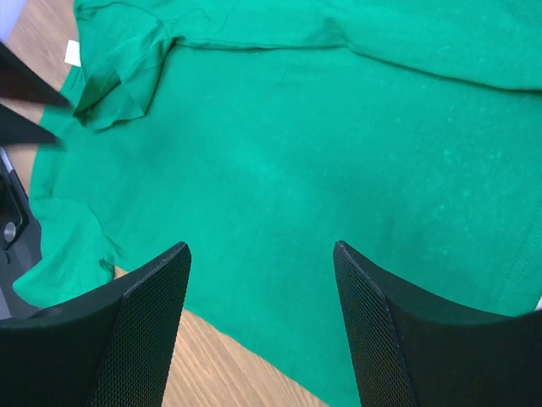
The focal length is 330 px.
How far is pixel column 245, row 188 from me, looking through this camera? A rough figure will do.
31 centimetres.

How far is pixel column 450, row 146 from me, looking through this camera? A rough figure will do.
23 centimetres.

How far is pixel column 427, row 377 from me, looking through this camera? A rough figure will do.
6 centimetres.

How far is pixel column 218, row 182 from me, looking through this camera? A rough figure will do.
33 centimetres.

How far is pixel column 367, row 75 from me, looking through this camera? A rough figure will do.
27 centimetres.

How far is pixel column 524, row 41 from me, looking through this camera? A rough figure will do.
22 centimetres.

